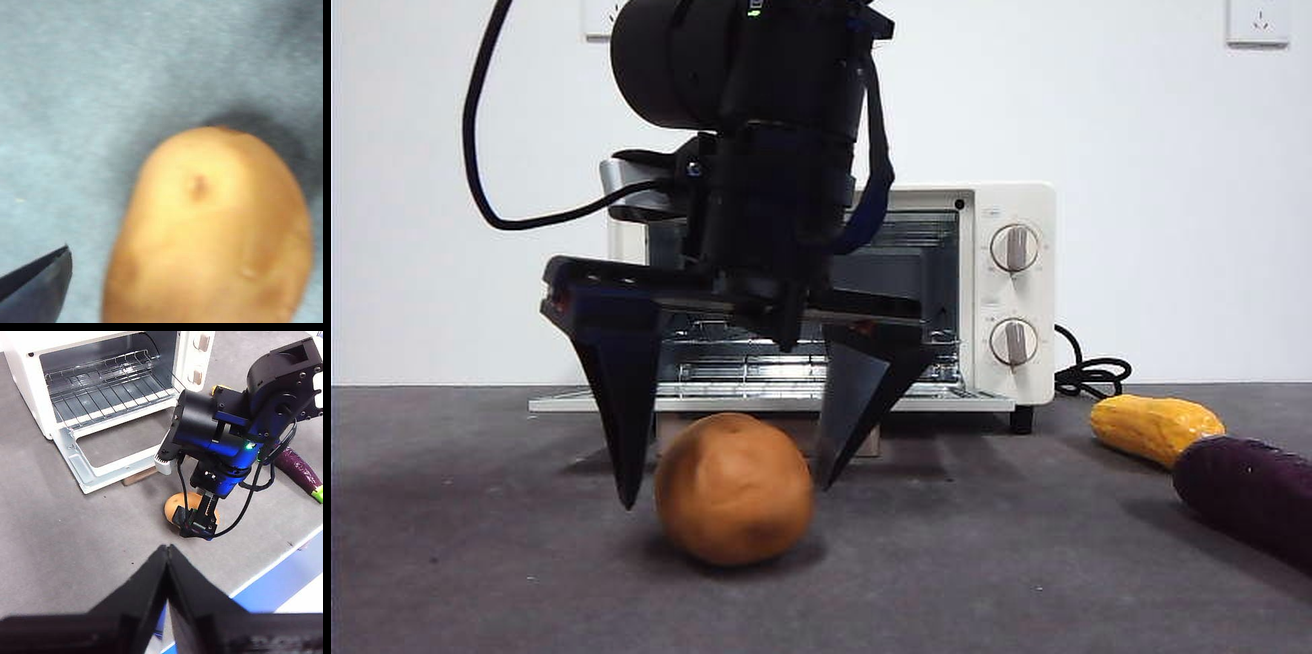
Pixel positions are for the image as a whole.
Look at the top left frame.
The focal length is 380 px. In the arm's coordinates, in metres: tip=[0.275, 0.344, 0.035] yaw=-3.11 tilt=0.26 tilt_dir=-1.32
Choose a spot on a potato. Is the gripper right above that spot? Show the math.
Potato: pixel (207, 252)
Going straight down, the gripper lands at: (208, 256)
Offset right in the picture ≈ 0.001 m
Offset up in the picture ≈ 0.012 m
Picture right, in the arm's axes = (cos(yaw), sin(yaw)) = (cos(-3.11), sin(-3.11)) = (-1.000, -0.032)
Picture up, in the arm's axes = (-sin(yaw), cos(yaw)) = (0.032, -1.000)
Move = offset right · picture right + offset up · picture up = 0.001 · (-1.000, -0.032) + 0.012 · (0.032, -1.000) = (-0.001, -0.012) m
Target = tip + move = (0.275, 0.344) + (-0.001, -0.012) = (0.274, 0.332) m
Distance to move = √((-0.001)² + (-0.012)²) = 0.012 m
Lined up (within 0.02 m)? 0.012 < 0.02, so yes
